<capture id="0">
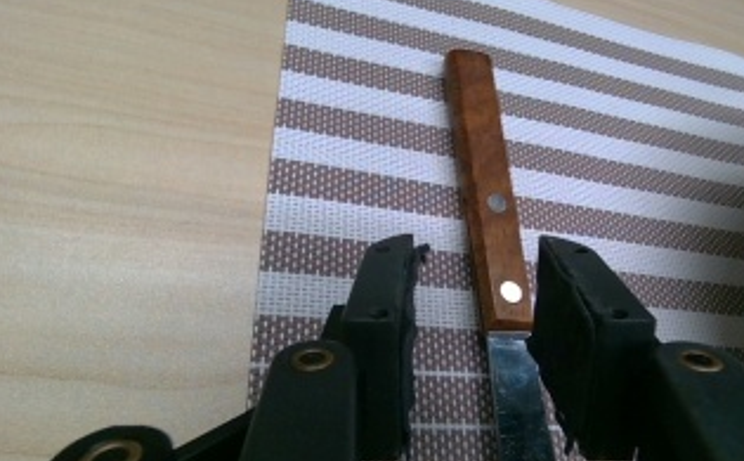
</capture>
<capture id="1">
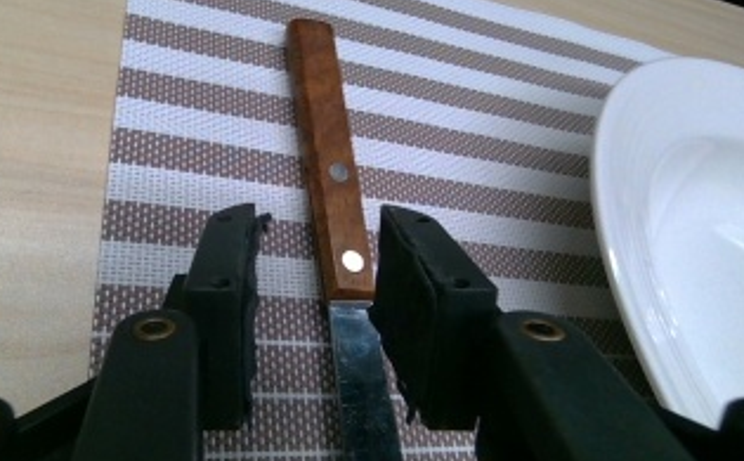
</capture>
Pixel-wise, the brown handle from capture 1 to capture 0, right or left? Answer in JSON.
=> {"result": "right"}
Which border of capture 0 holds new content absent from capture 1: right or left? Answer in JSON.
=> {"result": "left"}
